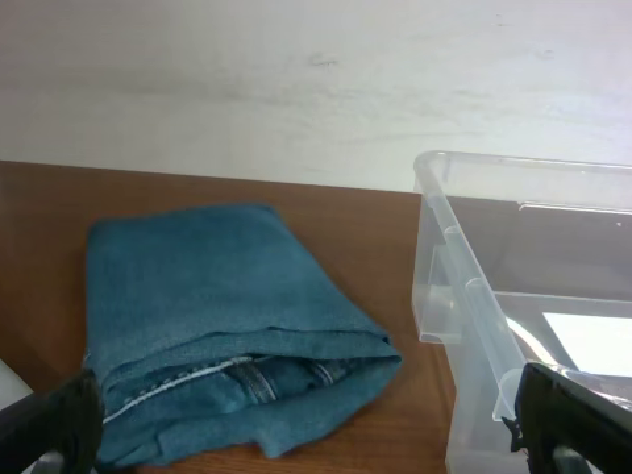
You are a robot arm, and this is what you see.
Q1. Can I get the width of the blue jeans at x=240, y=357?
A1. Around 18.6 centimetres across.

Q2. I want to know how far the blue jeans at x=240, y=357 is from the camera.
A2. Close to 26.4 centimetres.

